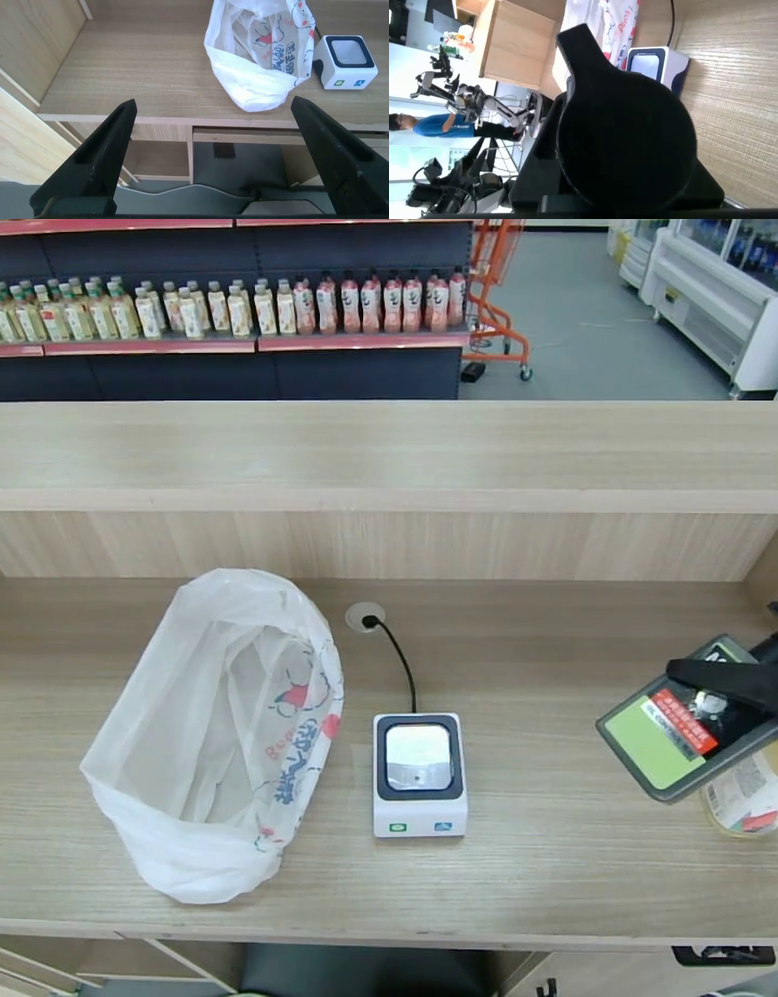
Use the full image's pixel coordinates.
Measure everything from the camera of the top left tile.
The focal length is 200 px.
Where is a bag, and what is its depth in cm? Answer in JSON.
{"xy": [261, 55], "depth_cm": 49.8}
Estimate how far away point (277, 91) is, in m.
0.382
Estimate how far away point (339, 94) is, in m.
0.446
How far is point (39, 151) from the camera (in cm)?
58.1
